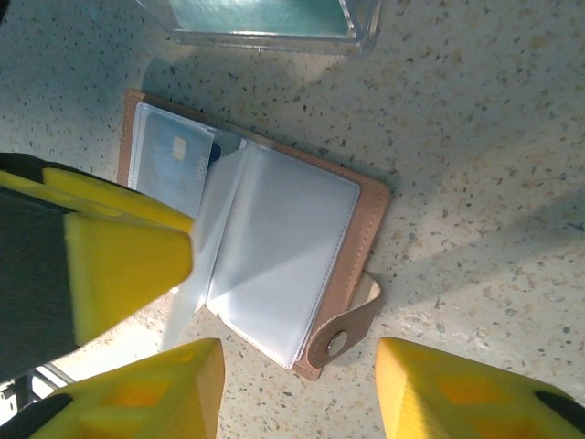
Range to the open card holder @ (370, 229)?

Roughly 15.4 cm from the viewpoint.

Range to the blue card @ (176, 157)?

Roughly 18.3 cm from the viewpoint.

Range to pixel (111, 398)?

Roughly 6.6 cm from the viewpoint.

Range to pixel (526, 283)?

Roughly 13.0 cm from the viewpoint.

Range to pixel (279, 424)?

Roughly 20.1 cm from the viewpoint.

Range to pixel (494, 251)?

Roughly 13.4 cm from the viewpoint.

